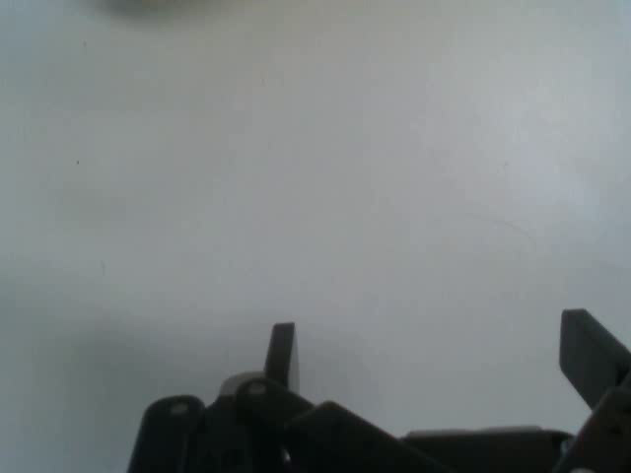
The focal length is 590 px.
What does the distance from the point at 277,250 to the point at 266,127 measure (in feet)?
0.236

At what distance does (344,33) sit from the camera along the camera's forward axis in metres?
0.343

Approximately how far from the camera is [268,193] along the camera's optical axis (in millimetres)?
347

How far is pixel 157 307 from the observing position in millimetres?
350

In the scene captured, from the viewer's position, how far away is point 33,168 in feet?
1.133

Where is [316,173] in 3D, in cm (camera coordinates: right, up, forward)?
(0.0, 3.6, 34.7)

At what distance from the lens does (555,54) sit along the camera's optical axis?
34.4 cm

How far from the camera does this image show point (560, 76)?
34.4 centimetres

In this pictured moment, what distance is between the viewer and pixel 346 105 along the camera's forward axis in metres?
0.345

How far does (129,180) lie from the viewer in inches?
13.62

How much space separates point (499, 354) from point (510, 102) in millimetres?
146

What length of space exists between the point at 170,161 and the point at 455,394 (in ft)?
0.707

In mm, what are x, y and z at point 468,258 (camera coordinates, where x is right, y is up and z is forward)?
(89, -13, 349)

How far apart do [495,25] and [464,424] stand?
23.3 centimetres

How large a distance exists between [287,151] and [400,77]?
0.078 metres

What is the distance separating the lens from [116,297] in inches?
13.75

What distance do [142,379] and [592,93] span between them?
1.012ft

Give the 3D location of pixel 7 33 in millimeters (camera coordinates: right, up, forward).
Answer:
(-175, 115, 341)
